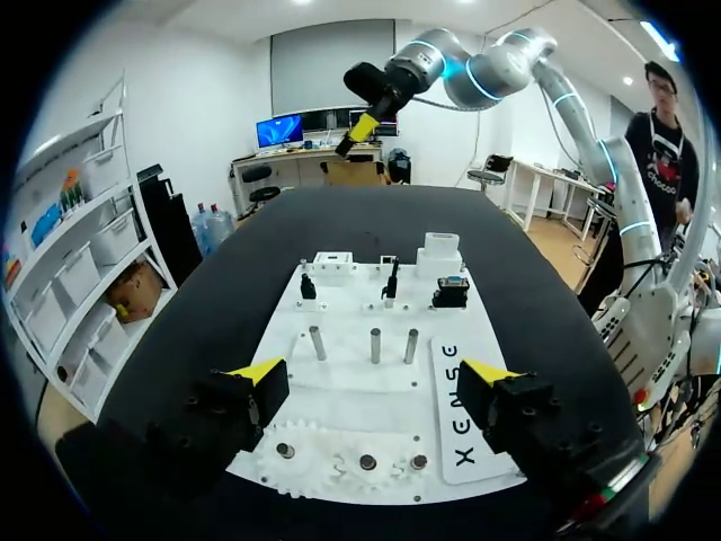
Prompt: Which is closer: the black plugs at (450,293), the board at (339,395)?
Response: the board

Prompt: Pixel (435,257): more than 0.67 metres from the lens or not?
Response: no

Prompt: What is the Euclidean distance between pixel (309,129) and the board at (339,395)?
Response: approximately 3.30 metres

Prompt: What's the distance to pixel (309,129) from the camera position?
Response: approximately 2.65 metres

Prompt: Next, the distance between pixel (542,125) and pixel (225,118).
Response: approximately 3.42 metres

